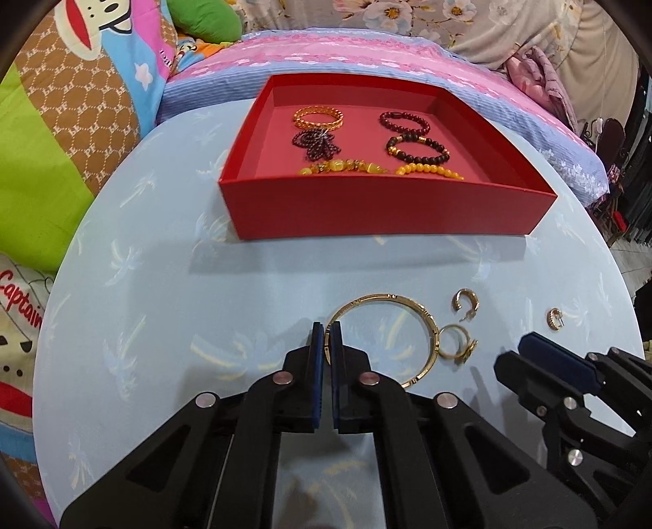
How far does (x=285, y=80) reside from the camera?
0.830ft

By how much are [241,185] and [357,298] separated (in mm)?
87

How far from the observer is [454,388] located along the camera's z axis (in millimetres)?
110

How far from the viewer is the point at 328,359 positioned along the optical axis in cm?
11.6

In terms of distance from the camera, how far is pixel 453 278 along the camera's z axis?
14.7 centimetres

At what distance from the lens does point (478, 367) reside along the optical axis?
0.378 ft

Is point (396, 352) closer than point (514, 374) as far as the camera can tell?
No

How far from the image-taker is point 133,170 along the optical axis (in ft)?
0.697

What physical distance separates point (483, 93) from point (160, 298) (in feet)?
2.073

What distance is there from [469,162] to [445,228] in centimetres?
13.2

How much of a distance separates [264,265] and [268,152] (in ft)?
0.410

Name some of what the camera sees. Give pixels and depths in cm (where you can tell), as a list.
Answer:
- gold bangle [426,319]
- dark red clover [459,346]: 12.2 cm
- red tray [387,212]: 14.2 cm

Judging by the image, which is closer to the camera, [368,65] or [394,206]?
[394,206]

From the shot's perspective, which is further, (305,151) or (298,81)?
(298,81)

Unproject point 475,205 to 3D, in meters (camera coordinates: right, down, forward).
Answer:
(0.097, -0.038, 0.138)

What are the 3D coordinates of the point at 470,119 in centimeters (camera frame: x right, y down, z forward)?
(16.9, -17.1, 22.4)

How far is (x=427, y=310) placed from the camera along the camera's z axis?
13.5 centimetres

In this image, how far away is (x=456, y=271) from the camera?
0.149 meters
